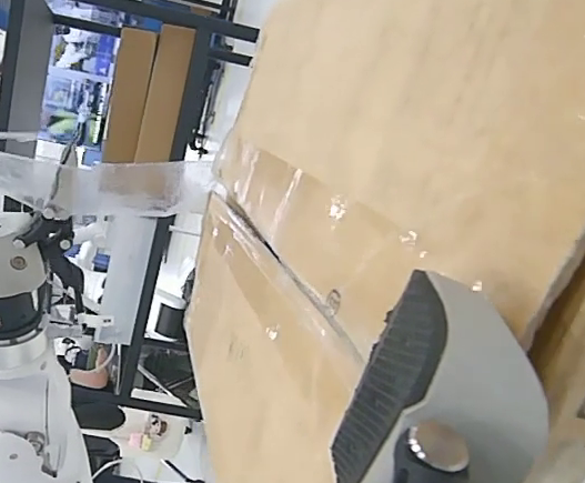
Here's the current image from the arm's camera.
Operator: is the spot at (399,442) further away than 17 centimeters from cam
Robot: nope
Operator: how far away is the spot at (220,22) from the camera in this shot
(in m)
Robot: 0.899 meters
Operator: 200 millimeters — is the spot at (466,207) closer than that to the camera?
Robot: yep
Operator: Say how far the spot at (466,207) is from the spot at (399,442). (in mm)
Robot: 70 millimeters
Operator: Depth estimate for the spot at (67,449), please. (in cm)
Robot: 45.0 centimeters
